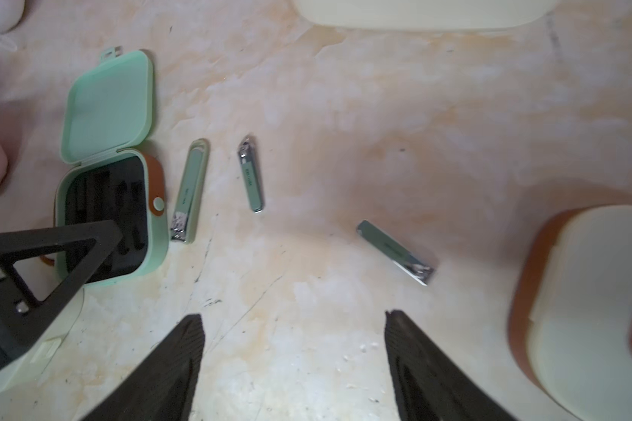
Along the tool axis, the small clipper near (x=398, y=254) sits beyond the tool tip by 83 mm.
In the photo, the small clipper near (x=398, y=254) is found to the right of the gripper.
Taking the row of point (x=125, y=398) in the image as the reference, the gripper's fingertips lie above it.
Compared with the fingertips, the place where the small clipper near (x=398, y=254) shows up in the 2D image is higher.
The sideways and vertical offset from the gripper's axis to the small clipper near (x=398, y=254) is 77 mm right and 31 mm down.
